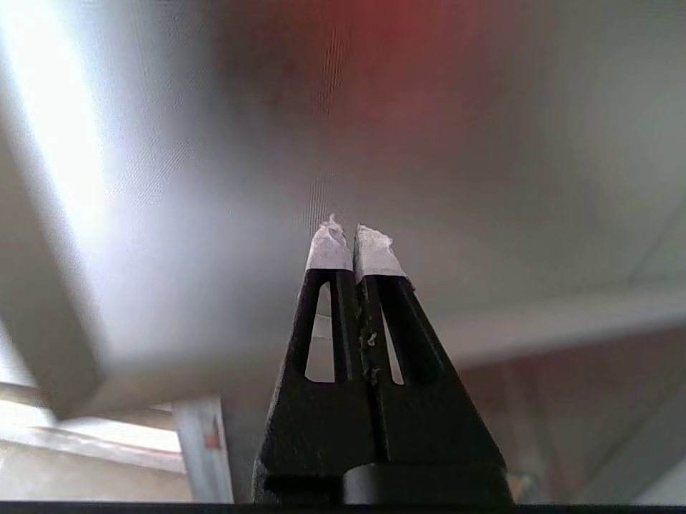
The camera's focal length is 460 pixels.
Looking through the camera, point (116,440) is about 1043 mm away.
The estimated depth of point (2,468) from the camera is 1052 mm.
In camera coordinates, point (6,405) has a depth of 1015 mm.
